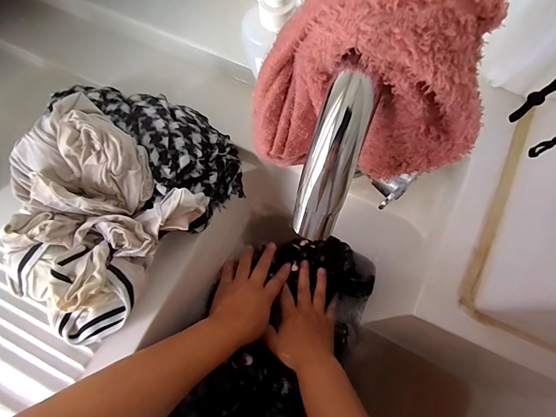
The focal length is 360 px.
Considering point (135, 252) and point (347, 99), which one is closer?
point (347, 99)

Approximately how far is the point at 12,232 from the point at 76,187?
0.08 metres

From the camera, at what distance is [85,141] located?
34.3 centimetres

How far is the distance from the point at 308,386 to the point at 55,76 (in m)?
0.54

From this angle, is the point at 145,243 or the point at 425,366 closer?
the point at 145,243

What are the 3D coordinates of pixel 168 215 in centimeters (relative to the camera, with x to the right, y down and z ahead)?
(-10.8, 0.7, 36.1)

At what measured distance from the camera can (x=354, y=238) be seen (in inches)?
21.66

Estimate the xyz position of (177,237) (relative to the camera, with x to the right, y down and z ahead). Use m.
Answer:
(-0.124, 0.036, 0.453)

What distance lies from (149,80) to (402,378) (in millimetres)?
575

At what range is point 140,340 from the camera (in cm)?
42.1

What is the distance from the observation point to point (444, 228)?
15.39 inches

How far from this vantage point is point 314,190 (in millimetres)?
167

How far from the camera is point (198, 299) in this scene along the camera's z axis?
0.51 metres

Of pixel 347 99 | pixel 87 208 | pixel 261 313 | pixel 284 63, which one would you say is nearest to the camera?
pixel 347 99

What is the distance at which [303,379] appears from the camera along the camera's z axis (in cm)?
45.9

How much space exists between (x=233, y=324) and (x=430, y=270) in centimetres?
24.8

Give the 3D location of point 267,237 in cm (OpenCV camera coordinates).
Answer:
(-1.6, 4.5, 56.4)

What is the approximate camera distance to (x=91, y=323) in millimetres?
399

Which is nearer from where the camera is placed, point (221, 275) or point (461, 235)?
point (461, 235)

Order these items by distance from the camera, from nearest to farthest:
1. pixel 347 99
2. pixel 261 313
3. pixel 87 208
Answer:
pixel 347 99 → pixel 87 208 → pixel 261 313

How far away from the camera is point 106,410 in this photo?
326mm

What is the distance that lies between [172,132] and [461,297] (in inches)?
13.57

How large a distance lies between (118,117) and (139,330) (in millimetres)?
242
